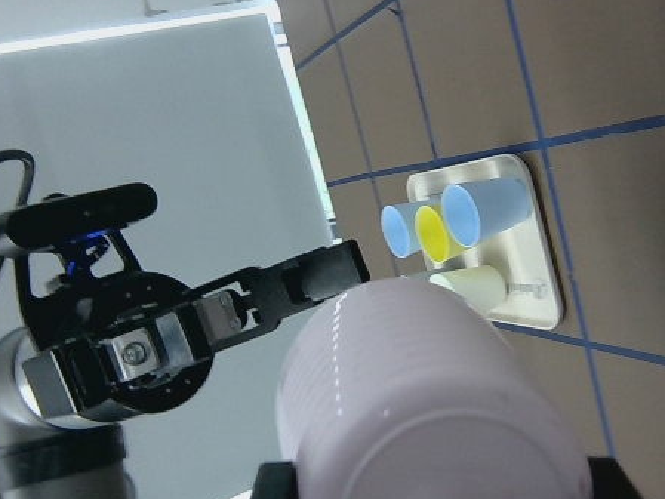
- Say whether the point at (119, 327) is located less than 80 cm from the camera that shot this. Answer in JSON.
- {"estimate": true}
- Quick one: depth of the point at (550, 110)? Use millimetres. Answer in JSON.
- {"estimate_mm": 728}
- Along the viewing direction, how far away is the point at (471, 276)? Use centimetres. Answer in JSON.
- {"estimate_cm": 89.5}
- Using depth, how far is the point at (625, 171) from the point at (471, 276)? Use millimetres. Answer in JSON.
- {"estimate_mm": 286}
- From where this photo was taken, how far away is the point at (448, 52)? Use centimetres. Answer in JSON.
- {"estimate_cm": 87.7}
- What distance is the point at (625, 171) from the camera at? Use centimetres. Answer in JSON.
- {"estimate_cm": 65.2}
